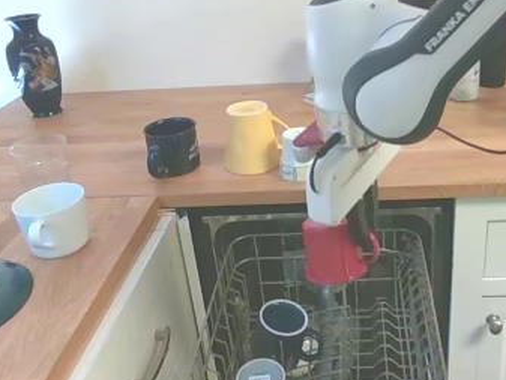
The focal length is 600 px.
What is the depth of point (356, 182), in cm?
73.3
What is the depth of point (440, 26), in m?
0.518
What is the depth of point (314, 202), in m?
0.706
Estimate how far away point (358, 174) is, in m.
0.733
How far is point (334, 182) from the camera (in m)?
0.685
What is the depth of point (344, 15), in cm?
63.4
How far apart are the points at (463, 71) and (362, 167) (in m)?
0.239
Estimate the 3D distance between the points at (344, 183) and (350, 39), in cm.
17.2
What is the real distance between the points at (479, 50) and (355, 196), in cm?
27.5
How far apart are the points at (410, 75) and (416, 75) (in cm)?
0.5
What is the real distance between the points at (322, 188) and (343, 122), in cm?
8.1
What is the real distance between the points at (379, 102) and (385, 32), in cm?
12.1
